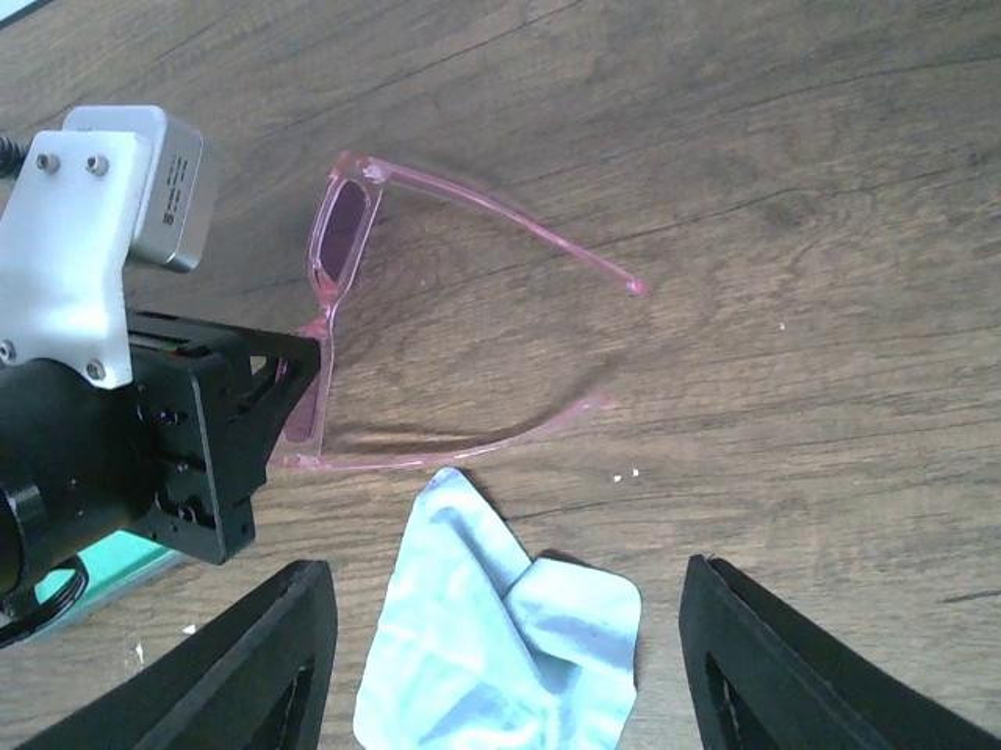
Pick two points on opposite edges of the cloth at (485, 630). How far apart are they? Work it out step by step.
Actual size ~ 11.4 cm
Edges: (385, 601), (634, 673)
Apparent size = sqrt((634 - 385)**2 + (673 - 601)**2) = 259 px
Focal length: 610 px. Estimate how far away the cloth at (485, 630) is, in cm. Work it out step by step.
Distance = focal length * actual size / apparent size = 610 * 11.4 / 259 = 26.8 cm
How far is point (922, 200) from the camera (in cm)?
22.9
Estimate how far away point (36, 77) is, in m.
0.423
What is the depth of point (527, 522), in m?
0.263
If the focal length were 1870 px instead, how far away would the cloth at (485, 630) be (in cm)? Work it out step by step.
Distance = focal length * actual size / apparent size = 1870 * 11.4 / 259 = 82.3 cm
